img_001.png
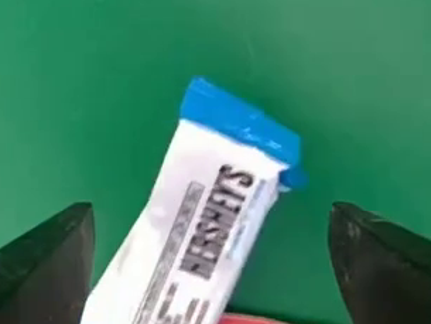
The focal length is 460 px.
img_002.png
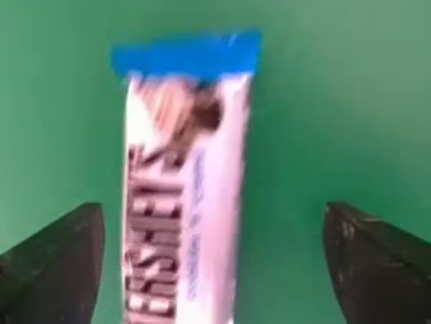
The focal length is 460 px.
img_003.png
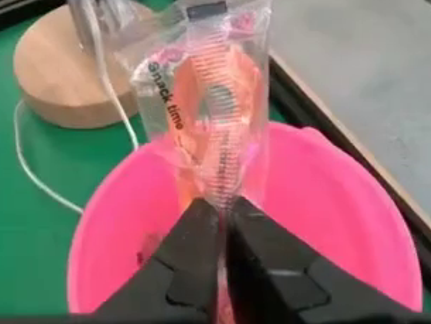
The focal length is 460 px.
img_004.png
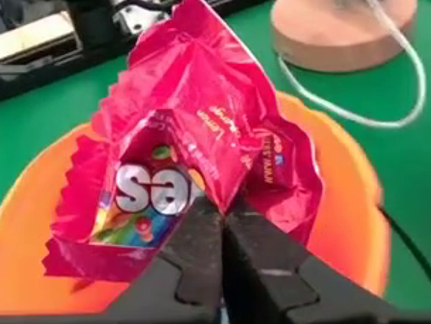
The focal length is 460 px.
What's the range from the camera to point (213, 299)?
Around 2.5 inches
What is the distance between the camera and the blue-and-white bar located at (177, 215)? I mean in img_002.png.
Around 4.3 inches
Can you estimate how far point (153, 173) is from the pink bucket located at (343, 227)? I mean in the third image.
Around 3.9 inches
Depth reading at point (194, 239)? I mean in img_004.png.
Around 3.2 inches
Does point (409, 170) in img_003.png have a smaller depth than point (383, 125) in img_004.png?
Nope
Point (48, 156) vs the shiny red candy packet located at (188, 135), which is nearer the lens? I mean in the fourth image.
The shiny red candy packet located at (188, 135)
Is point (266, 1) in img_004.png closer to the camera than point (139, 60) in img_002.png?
Nope
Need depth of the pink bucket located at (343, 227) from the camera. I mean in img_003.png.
Around 9.3 inches
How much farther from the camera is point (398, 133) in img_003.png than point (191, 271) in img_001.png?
51.5 inches
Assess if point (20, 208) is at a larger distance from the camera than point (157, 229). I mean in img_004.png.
Yep
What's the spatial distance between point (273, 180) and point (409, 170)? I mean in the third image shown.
Around 48.0 inches
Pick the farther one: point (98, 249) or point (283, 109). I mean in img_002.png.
Point (283, 109)
